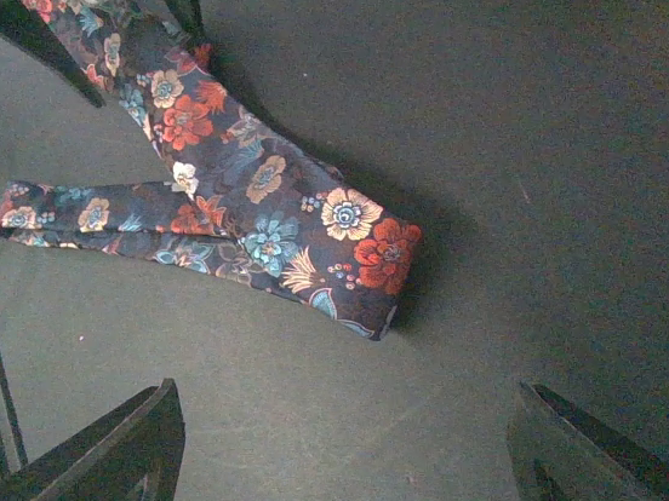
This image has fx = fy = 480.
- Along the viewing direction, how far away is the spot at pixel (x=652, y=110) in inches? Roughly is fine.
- 7 inches
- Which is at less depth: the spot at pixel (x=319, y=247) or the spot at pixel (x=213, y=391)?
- the spot at pixel (x=319, y=247)
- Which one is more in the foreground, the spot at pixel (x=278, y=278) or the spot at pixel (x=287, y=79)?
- the spot at pixel (x=278, y=278)
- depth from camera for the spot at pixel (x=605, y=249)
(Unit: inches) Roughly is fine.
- 7 inches
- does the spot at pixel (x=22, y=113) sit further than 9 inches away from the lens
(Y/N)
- Y
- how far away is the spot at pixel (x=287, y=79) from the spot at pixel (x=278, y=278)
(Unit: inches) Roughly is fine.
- 5 inches
